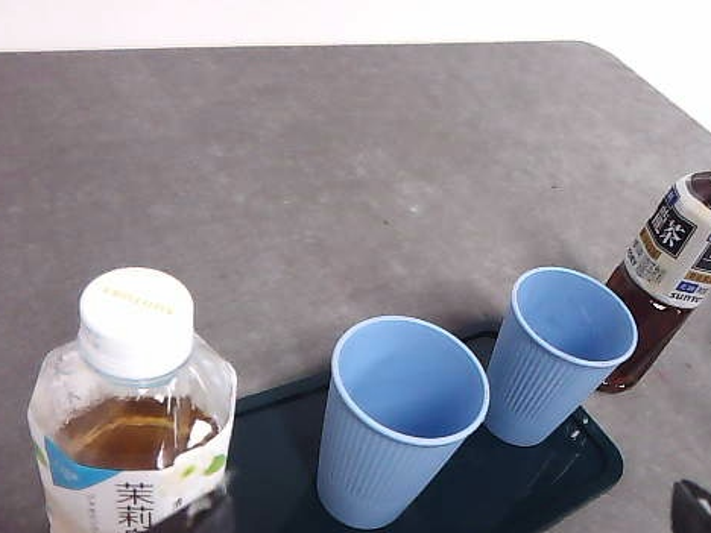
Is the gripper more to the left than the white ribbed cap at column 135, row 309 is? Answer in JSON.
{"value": false}
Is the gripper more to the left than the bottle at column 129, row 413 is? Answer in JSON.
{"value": false}
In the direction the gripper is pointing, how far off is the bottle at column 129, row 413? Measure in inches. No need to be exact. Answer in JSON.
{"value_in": 3}
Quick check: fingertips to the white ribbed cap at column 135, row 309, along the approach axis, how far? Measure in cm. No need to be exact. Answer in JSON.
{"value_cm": 8}
